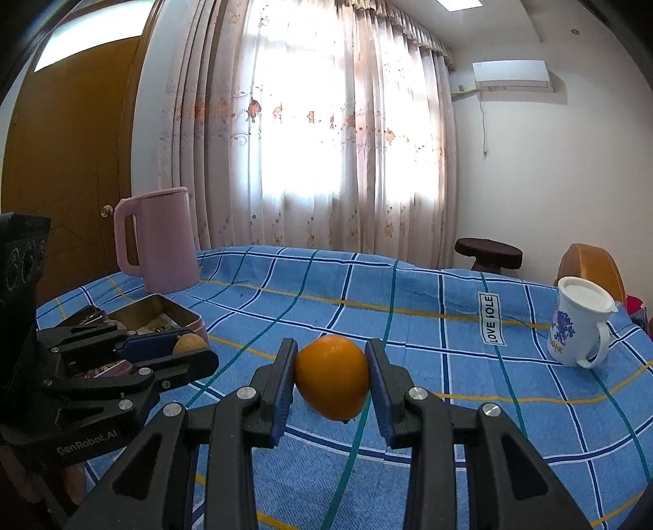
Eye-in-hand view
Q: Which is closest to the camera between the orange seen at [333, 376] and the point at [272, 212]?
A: The orange seen at [333, 376]
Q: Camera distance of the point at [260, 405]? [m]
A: 0.076 meters
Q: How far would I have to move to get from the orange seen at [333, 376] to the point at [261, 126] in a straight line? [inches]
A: 49.0 inches
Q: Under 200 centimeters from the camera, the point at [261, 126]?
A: Yes
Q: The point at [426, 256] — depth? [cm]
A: 205.1 centimeters
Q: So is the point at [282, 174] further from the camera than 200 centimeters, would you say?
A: No
